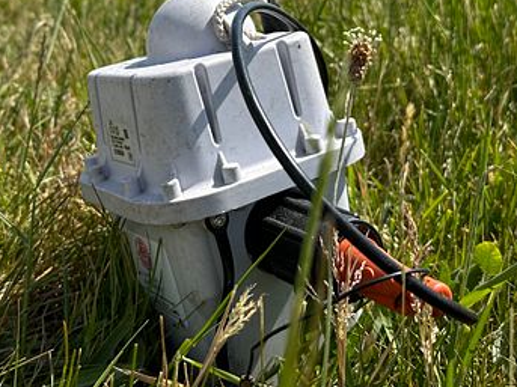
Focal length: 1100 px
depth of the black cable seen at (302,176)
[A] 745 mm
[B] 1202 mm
[A] 745 mm
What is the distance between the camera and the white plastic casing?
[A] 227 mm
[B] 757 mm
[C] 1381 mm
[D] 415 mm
[B] 757 mm
